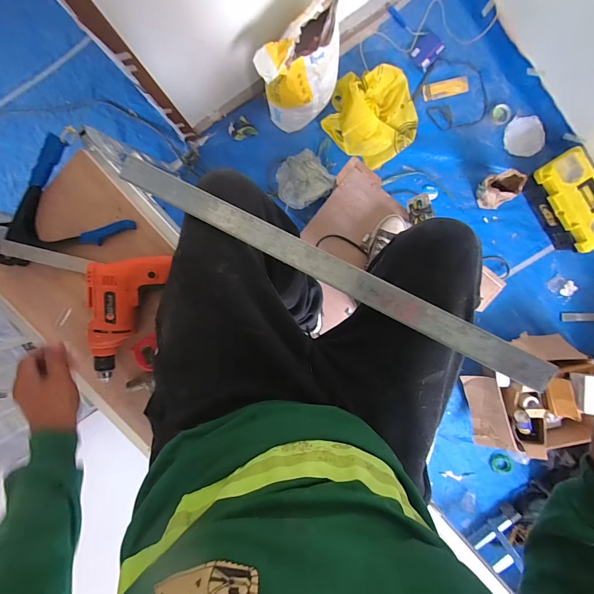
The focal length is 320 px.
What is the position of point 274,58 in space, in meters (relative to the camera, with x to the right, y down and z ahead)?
(-0.071, -0.741, 1.002)

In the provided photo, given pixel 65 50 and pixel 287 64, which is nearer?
pixel 287 64

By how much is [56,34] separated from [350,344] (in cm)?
192.9

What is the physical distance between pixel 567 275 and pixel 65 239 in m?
2.045

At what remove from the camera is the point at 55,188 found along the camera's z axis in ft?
1.847

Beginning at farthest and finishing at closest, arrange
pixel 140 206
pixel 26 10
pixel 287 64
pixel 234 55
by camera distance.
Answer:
pixel 26 10 > pixel 234 55 > pixel 287 64 > pixel 140 206

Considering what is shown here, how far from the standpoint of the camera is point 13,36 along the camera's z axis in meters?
1.379

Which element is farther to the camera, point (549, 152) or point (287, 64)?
point (549, 152)

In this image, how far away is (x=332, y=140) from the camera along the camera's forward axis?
1.413 m

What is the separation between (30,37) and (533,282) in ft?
8.172

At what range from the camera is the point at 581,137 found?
135.1 centimetres

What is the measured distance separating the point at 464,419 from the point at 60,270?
5.368 feet

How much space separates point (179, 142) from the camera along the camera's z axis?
144.7 cm

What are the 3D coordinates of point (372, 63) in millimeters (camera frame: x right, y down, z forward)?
(338, -1045, 1444)

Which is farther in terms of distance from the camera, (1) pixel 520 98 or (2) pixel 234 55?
(1) pixel 520 98

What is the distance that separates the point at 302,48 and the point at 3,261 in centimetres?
104.0

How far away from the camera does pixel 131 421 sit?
0.622 m

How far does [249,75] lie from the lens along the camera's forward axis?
1.247 m

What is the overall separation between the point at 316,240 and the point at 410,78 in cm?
104.6

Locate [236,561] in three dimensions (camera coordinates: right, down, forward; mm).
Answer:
(-42, 183, 223)

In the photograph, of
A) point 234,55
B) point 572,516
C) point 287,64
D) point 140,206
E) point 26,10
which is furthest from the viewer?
point 26,10

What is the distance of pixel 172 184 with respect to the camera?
1.485ft

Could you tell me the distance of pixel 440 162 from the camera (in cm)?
144.6
